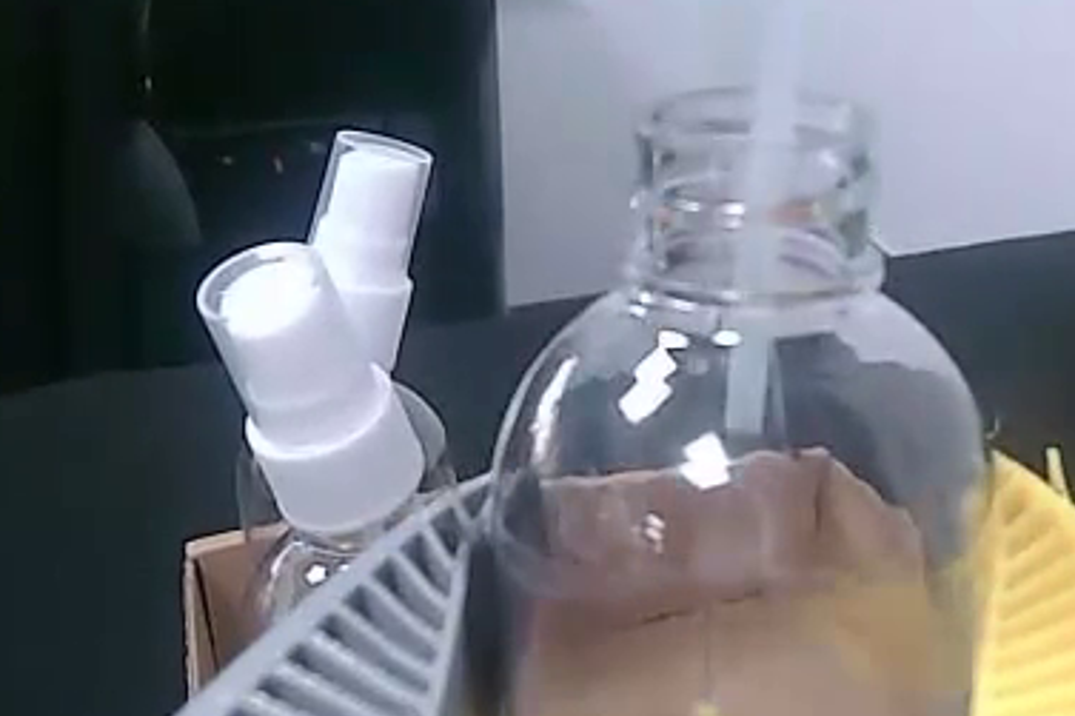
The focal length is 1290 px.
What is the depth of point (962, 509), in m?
0.107
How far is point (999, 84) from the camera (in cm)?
109.6
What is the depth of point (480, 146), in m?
1.688
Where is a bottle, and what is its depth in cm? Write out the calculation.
Location: (739, 620)
Endpoints: (486, 527), (973, 527)
Apparent span = 973 - 486 = 487 px
Actual span: about 4.0 cm
Depth = focal length * actual span / apparent span = 1290 * 4.0 / 487 = 10.6 cm
